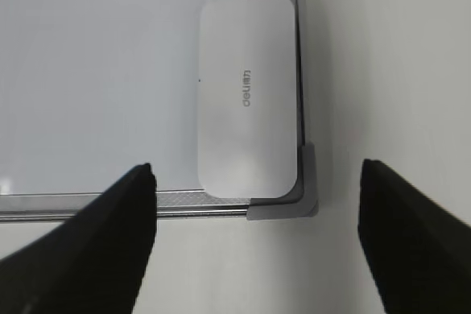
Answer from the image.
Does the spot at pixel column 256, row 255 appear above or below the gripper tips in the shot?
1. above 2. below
2. below
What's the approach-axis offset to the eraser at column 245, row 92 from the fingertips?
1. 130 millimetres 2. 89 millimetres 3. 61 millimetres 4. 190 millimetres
1. 130 millimetres
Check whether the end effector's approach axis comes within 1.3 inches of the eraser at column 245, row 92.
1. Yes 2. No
1. Yes
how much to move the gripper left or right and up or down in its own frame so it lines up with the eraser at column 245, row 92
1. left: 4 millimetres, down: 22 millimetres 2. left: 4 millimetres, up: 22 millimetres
1. left: 4 millimetres, down: 22 millimetres
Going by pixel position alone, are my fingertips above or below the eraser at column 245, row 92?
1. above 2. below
2. below
